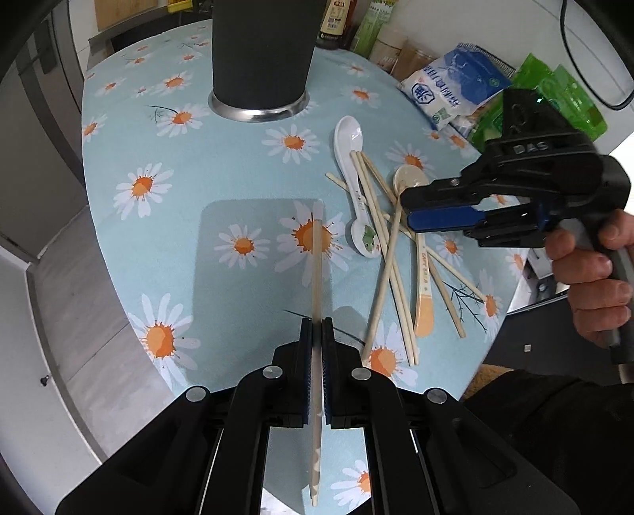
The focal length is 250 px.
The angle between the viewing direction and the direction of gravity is 24 degrees.
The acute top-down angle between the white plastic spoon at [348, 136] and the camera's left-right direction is 87 degrees.
